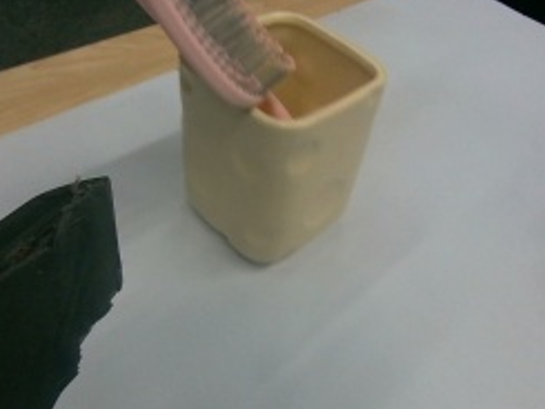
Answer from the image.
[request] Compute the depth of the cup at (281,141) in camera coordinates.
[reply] Around 207 mm.
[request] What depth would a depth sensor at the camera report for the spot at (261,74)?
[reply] Its depth is about 190 mm.
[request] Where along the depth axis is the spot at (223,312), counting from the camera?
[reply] It's roughly 266 mm from the lens.
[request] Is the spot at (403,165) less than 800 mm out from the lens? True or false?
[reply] true
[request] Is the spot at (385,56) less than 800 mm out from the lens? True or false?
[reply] true
